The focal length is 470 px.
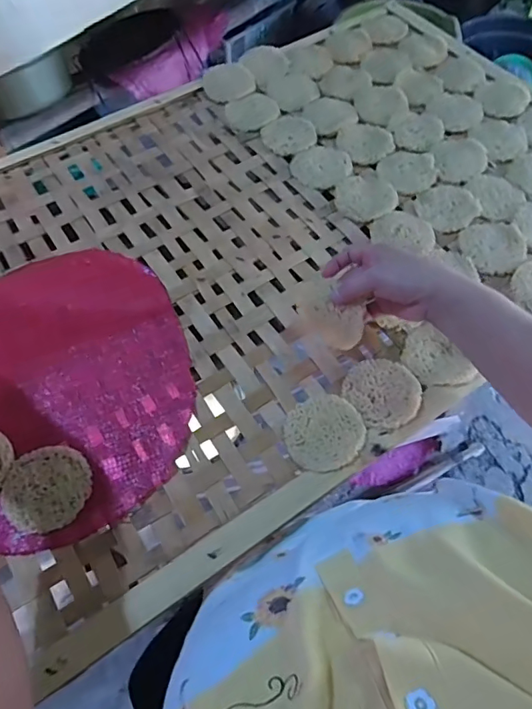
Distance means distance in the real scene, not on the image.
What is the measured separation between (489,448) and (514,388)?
3.658ft

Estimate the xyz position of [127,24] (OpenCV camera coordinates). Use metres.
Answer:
(-0.430, -1.022, 1.459)

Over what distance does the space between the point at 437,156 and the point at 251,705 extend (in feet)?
2.115

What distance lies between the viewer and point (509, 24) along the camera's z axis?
2.019m

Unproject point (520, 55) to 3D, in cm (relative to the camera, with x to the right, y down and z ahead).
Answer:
(109.4, -128.6, 202.7)

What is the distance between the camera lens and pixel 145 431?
18.83 inches

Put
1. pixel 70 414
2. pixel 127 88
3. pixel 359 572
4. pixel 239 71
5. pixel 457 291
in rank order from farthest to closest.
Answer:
pixel 127 88, pixel 239 71, pixel 70 414, pixel 457 291, pixel 359 572

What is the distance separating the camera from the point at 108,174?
2.140 ft

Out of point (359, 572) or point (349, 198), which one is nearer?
point (359, 572)

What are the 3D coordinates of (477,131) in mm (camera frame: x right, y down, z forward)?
(305, -321, 678)

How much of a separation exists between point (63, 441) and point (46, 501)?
0.061 metres

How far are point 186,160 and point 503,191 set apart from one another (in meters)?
0.431

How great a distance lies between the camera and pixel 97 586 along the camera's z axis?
1.361 ft

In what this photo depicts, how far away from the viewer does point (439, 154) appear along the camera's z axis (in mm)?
639

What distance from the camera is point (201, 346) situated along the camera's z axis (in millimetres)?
526

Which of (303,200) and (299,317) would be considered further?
(303,200)

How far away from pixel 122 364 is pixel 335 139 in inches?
17.06

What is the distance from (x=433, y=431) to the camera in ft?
3.992

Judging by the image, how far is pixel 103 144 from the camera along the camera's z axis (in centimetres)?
68.0

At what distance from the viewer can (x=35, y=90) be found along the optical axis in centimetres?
148.3

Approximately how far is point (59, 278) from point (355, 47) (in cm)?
60.7

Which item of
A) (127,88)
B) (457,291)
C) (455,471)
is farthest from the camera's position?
(127,88)

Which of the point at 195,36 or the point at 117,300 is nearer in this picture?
the point at 117,300
